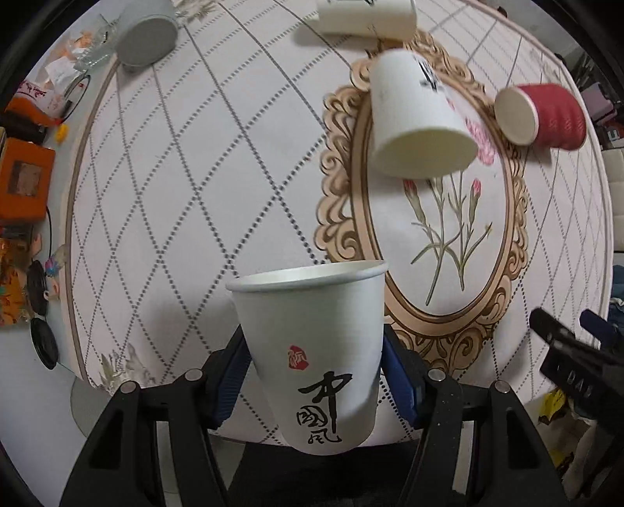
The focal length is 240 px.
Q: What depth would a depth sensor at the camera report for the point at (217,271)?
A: approximately 17.7 centimetres
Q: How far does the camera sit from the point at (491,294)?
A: approximately 17.5 centimetres
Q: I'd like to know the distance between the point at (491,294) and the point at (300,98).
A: approximately 24.2 centimetres
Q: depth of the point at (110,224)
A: approximately 17.6 centimetres
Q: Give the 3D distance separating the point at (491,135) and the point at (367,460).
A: approximately 36.0 centimetres
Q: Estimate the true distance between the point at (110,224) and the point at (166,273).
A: approximately 9.4 centimetres
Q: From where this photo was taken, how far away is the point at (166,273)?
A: approximately 17.8 centimetres
